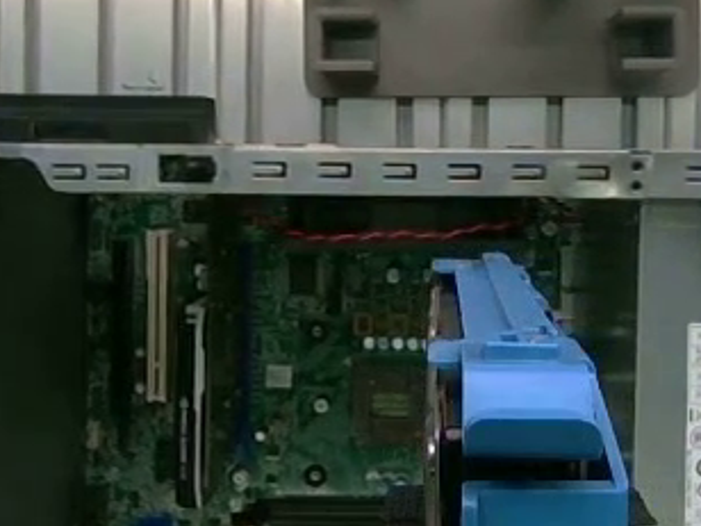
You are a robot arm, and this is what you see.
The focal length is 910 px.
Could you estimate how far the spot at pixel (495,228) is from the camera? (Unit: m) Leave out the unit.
0.458
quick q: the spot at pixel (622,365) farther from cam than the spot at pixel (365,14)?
no
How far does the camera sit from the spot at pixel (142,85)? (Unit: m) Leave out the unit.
0.489
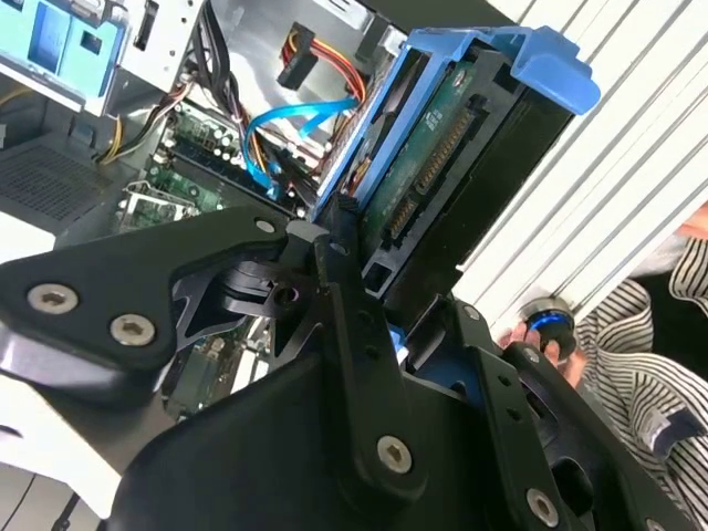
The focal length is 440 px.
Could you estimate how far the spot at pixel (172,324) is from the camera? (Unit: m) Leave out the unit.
0.071
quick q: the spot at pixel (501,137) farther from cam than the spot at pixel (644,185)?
no
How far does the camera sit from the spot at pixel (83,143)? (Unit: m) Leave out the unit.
0.439
